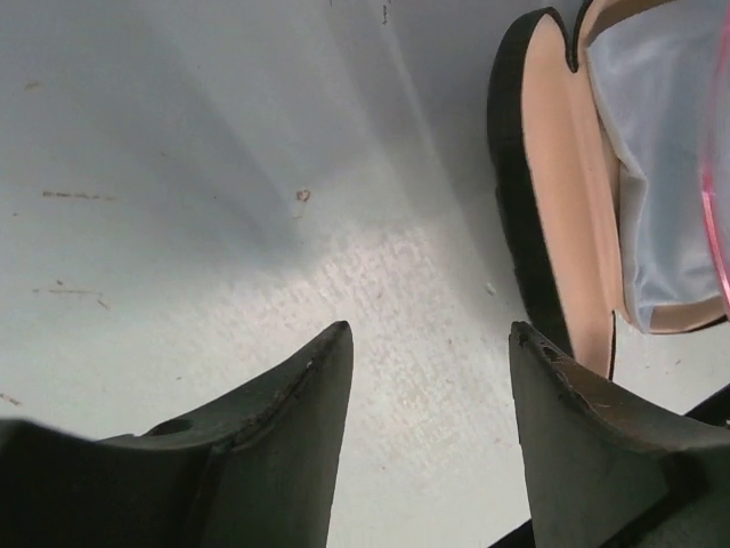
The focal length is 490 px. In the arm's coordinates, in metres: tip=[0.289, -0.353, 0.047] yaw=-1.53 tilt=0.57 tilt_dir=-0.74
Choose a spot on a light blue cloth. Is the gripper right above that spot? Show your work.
Light blue cloth: at (667, 171)
Spot straight below the gripper: (390, 283)
Error right in the picture ≈ 0.104 m
Error up in the picture ≈ 0.035 m
Picture right, in the arm's axes = (cos(yaw), sin(yaw)) = (cos(-1.53), sin(-1.53)) = (0.041, -0.999)
Picture up, in the arm's axes = (-sin(yaw), cos(yaw)) = (0.999, 0.041)
Move = error right × picture right + error up × picture up = 0.104 × (0.041, -0.999) + 0.035 × (0.999, 0.041) = (0.039, -0.102) m
Target = tip + move = (0.289, -0.353) + (0.039, -0.102) = (0.328, -0.455) m
Length of the move = √(0.039² + (-0.102)²) = 0.109 m
Lined up (within 0.02 m)? 0.109 ≥ 0.02, so no
